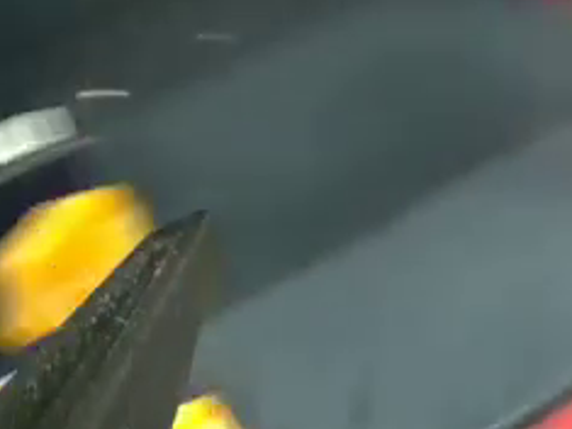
Q1. How much distance separates the camera from the spot at (422, 20)?
1. 47.4 cm
2. 29.4 cm
A1. 1

Q2. Which is farther out, the spot at (300, 303) or the spot at (490, 42)?
1. the spot at (490, 42)
2. the spot at (300, 303)
A2. 1

Q3. the depth at the spot at (439, 335)?
1. 8.1 cm
2. 72.6 cm
3. 16.9 cm
4. 35.0 cm
A3. 4

